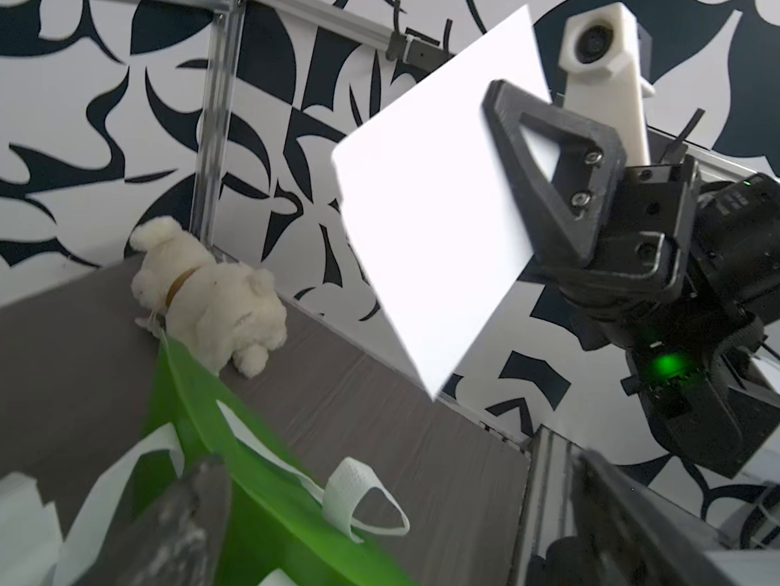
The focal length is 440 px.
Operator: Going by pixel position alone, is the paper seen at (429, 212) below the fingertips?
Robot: no
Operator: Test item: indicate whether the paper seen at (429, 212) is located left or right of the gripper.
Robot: right
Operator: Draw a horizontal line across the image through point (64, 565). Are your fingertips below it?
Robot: no
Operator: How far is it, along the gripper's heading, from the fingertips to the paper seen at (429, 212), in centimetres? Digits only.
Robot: 8.6
